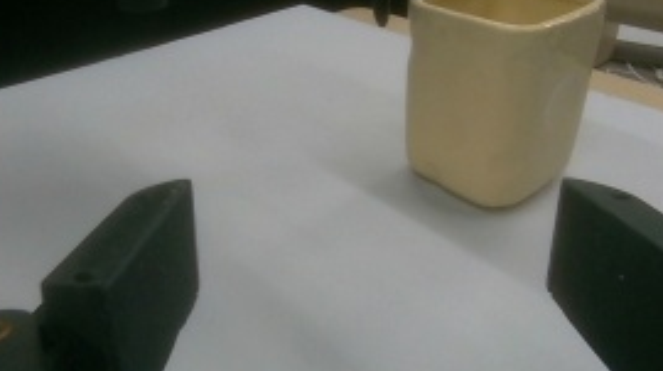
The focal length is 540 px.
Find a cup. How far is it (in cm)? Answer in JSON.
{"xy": [504, 33], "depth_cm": 25.3}
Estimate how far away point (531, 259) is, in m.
0.286
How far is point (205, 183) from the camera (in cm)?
35.4
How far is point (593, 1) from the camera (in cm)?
28.8
